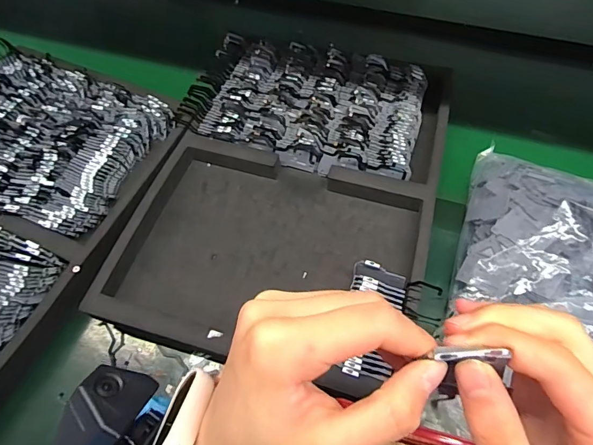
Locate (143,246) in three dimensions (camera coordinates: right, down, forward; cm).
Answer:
(-16.1, 2.6, 43.1)

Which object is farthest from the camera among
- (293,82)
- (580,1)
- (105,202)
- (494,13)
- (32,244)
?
(494,13)

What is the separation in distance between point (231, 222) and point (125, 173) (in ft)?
0.49

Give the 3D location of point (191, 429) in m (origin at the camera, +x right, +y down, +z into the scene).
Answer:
(-0.047, 0.093, 0.184)

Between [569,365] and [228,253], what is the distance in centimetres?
33.7

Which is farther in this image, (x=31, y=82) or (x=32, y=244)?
(x=31, y=82)

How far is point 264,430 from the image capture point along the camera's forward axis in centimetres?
14.2

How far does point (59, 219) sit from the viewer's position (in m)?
0.43

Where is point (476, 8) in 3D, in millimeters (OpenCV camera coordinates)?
(407, -484, 888)

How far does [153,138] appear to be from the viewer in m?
0.50

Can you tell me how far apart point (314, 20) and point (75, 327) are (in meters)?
0.93

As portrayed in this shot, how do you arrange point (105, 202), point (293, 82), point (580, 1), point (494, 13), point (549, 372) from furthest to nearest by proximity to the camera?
point (494, 13) > point (580, 1) > point (293, 82) > point (105, 202) > point (549, 372)

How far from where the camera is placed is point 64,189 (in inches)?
17.89

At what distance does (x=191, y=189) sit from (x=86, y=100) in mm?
187

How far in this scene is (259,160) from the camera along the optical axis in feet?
1.50

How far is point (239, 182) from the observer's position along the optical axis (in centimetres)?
47.3

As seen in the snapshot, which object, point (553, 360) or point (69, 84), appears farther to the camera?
point (69, 84)

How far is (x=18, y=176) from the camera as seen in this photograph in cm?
45.9

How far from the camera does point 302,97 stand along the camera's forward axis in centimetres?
50.6

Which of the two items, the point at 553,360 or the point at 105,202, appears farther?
the point at 105,202

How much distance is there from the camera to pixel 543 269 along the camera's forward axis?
34.7 cm

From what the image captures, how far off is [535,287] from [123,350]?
1.292 feet
